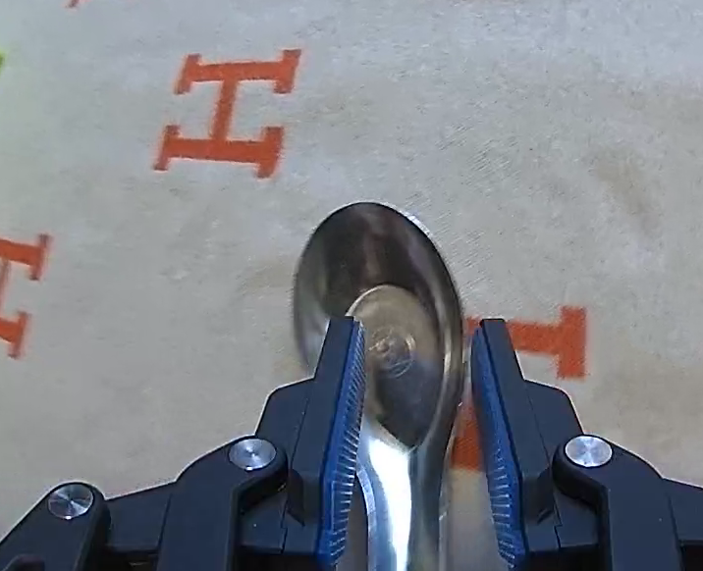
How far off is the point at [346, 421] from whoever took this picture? About 0.095m.
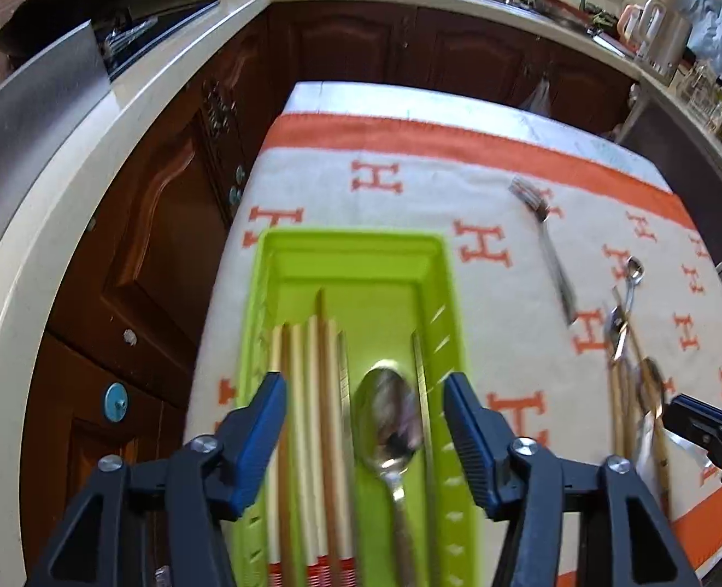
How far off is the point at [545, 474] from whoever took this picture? About 0.062m.
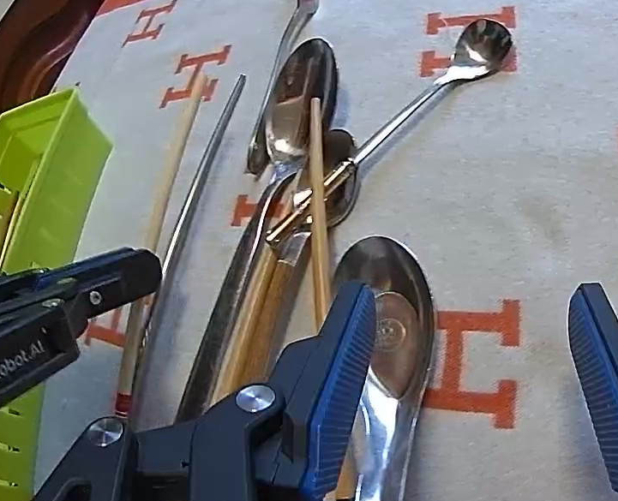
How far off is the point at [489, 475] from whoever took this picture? About 0.155m.
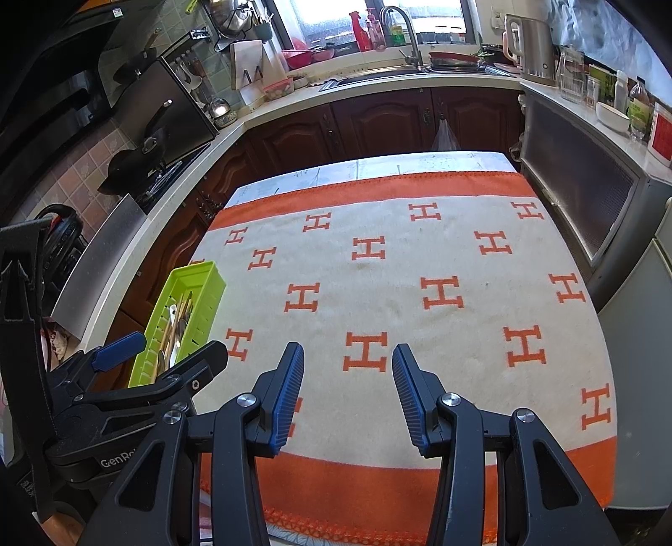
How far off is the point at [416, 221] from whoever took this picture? About 0.363m.
